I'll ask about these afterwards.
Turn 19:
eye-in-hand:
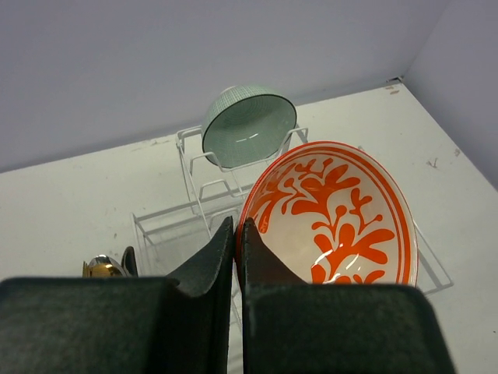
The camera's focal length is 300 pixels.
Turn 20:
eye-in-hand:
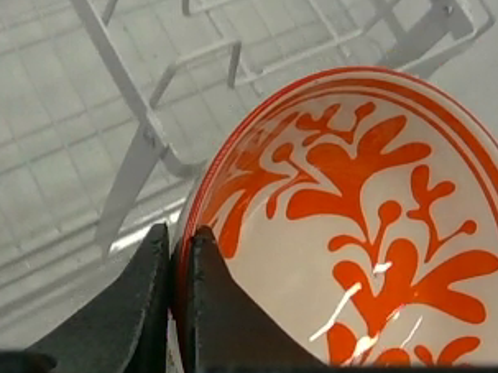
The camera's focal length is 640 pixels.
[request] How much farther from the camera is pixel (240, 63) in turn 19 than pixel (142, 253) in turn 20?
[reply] 0.491 m.
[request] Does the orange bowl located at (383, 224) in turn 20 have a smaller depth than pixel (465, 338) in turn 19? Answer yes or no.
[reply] Yes.
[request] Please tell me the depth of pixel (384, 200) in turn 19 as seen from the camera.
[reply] 0.191 m.
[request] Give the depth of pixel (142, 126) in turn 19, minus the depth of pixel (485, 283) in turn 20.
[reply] 0.452 m.
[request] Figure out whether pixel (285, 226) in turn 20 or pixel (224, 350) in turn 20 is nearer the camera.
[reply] Pixel (224, 350) in turn 20.
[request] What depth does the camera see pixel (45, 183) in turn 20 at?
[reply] 0.447 m.
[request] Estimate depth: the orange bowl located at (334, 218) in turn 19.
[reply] 0.204 m.
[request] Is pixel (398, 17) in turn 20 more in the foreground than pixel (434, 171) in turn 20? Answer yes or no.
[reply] No.
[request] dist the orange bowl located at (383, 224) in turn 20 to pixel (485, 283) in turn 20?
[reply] 0.035 m.
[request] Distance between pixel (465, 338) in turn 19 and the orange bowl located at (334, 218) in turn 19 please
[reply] 0.484 m.
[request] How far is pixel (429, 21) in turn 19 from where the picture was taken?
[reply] 0.721 m.
